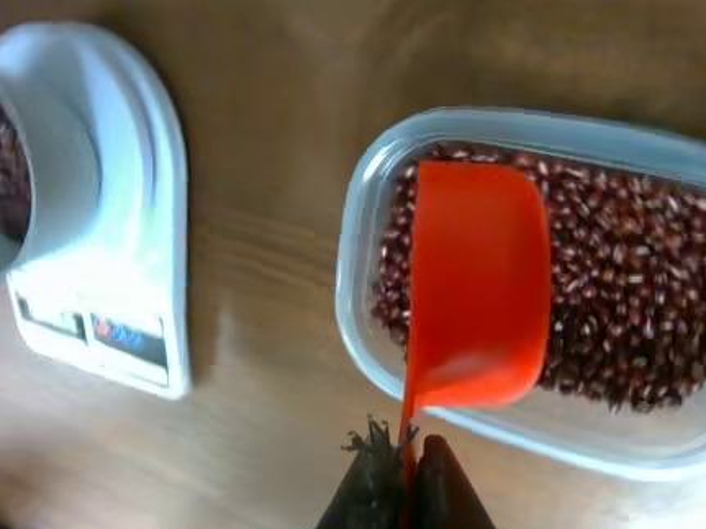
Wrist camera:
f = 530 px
Input: Depth reading at the point at [181, 228]? (in inches) Use a full sentence.
Output: Seen from the camera, the point at [181, 228] lies at a depth of 13.1 inches.
Input: Let me check the distance from the orange scoop at pixel [477, 284] to the point at [567, 20]. (in inches) Use a full sentence.
Output: A straight line from the orange scoop at pixel [477, 284] to the point at [567, 20] would be 7.3 inches long.
Input: Which of the point at [33, 346] and the orange scoop at pixel [477, 284] is at the greater distance from the camera? Use a full sentence.
Output: Comparing how far the point at [33, 346] and the orange scoop at pixel [477, 284] are from the camera, the farther is the point at [33, 346].
Input: Tell me the distance between the camera and the point at [248, 221]. (in inches) Use a full sentence.
Output: The distance from the camera to the point at [248, 221] is 12.9 inches.
Input: Please tell me the depth of the point at [674, 243] as seen from the camera. (in inches) Use a full sentence.
Output: The z-distance from the camera to the point at [674, 243] is 7.4 inches.
Input: Could you estimate how far the point at [176, 428] is from the camera? (in inches) Use a full sentence.
Output: The distance between the lens and the point at [176, 428] is 15.5 inches.
Input: What distance is the point at [341, 421] from the camera at? (in inches) Tell me briefly.
Output: The depth of the point at [341, 421] is 12.8 inches.
Input: What's the range from the camera to the point at [567, 20]? (in inches) Use a full sentence.
Output: The camera sees the point at [567, 20] at a depth of 8.9 inches.
